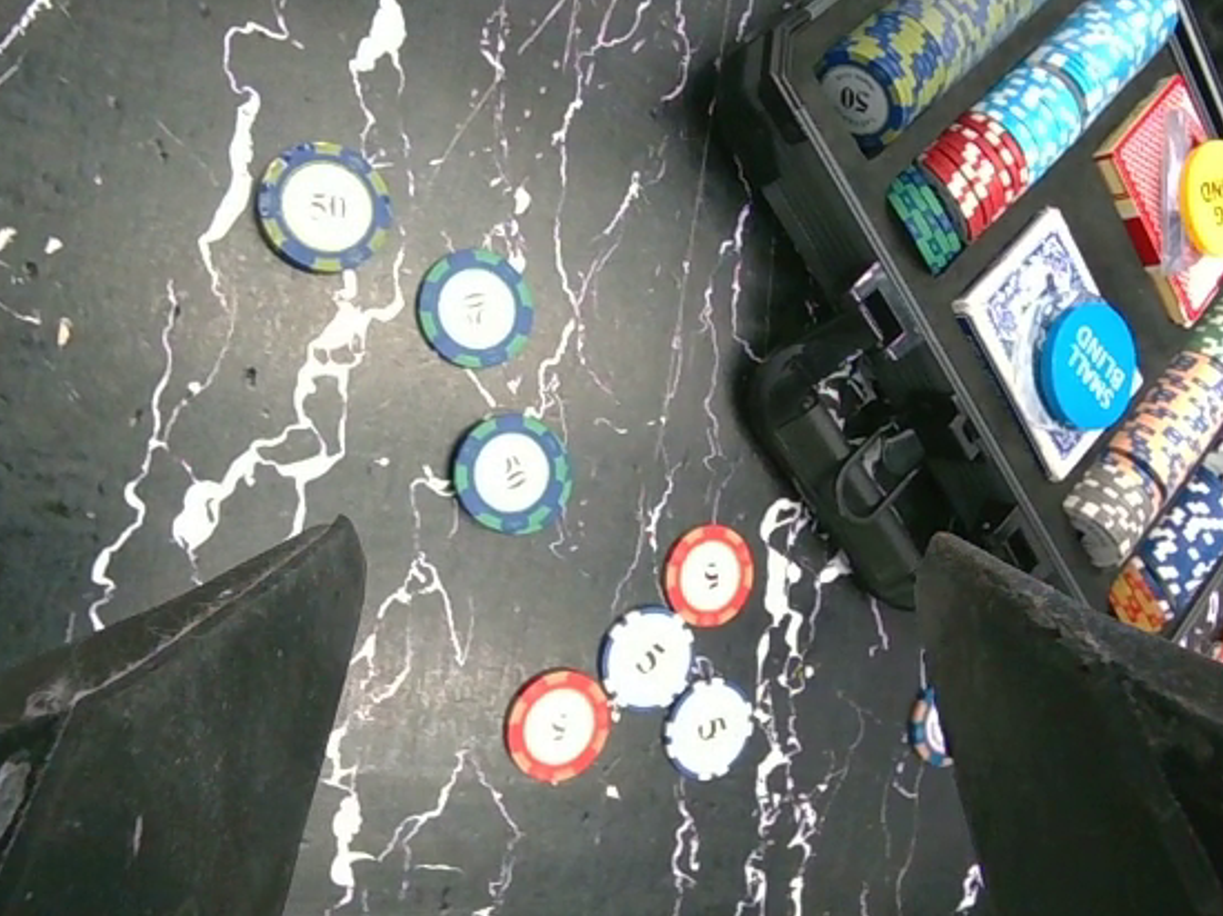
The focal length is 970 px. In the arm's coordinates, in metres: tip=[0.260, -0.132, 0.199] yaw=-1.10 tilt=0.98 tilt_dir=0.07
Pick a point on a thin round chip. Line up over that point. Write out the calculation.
Thin round chip: at (557, 710)
Spot straight below the gripper: (352, 490)
Offset right in the picture: about 0.071 m
Offset up in the picture: about -0.081 m
Picture right, in the arm's axes = (cos(yaw), sin(yaw)) = (cos(-1.10), sin(-1.10)) = (0.454, -0.891)
Picture up, in the arm's axes = (-sin(yaw), cos(yaw)) = (0.891, 0.454)
Move = offset right * picture right + offset up * picture up = 0.071 * (0.454, -0.891) + (-0.081) * (0.891, 0.454) = (-0.040, -0.100) m
New position = tip + move = (0.260, -0.132) + (-0.040, -0.100) = (0.220, -0.232) m
Distance to move = sqrt((-0.040)^2 + (-0.100)^2) = 0.108 m
Lined up before the move (within 0.02 m)? 0.108 >= 0.02, so no
